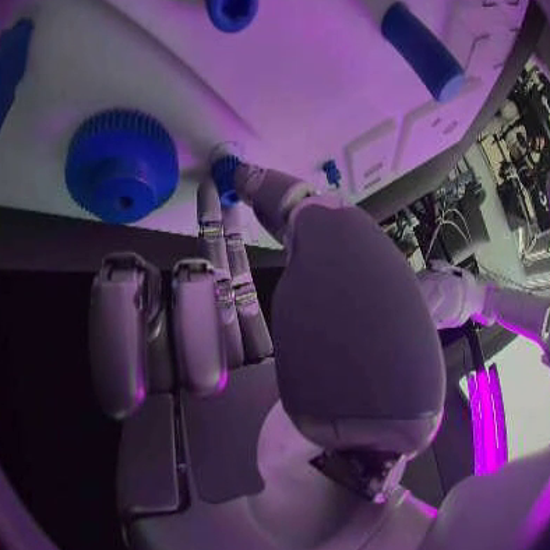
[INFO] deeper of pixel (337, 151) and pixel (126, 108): Pixel (337, 151).
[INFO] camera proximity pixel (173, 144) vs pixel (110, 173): Pixel (110, 173).
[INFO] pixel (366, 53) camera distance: 6 centimeters.
